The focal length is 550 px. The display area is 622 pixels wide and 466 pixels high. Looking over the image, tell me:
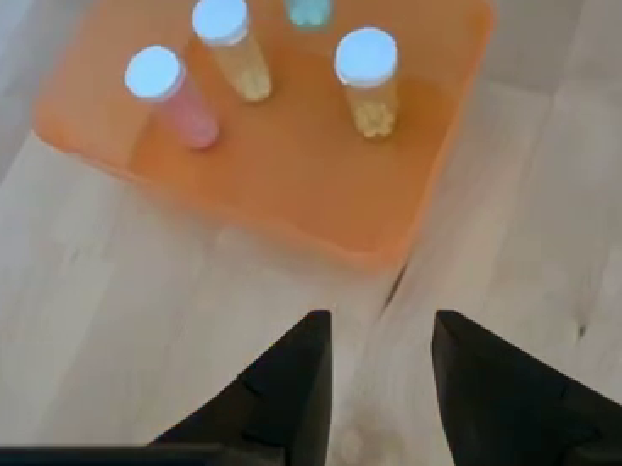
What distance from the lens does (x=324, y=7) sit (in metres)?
0.26

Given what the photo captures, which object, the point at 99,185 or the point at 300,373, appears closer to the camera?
the point at 300,373

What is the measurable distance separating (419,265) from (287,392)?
0.21 meters

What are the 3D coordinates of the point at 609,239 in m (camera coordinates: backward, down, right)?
(-0.262, 0.003, 0.146)

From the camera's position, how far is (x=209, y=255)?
11.71 inches

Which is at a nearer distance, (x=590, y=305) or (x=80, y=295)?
(x=590, y=305)

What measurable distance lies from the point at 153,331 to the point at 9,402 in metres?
0.09

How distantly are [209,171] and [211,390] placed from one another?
0.12 meters

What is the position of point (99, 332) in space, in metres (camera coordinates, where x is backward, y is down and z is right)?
(-0.296, 0.054, -0.113)

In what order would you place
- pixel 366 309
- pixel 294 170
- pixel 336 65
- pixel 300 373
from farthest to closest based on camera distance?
pixel 294 170 → pixel 366 309 → pixel 336 65 → pixel 300 373

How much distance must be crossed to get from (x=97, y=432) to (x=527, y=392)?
0.26 metres

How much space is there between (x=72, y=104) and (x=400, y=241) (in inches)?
7.05

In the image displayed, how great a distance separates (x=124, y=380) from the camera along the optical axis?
28.6cm

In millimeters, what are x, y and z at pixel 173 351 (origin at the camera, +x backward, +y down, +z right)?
(-286, 62, -71)

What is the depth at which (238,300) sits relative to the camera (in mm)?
287

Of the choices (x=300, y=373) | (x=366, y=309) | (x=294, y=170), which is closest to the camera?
(x=300, y=373)

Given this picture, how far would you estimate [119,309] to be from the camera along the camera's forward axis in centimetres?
29.8

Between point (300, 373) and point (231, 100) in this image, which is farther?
point (231, 100)

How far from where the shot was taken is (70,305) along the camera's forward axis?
0.30 metres

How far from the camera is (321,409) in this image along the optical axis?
9.2 centimetres

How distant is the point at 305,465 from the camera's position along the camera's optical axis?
79 millimetres

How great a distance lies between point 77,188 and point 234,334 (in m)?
0.13

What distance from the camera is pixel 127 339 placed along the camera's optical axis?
29.2cm
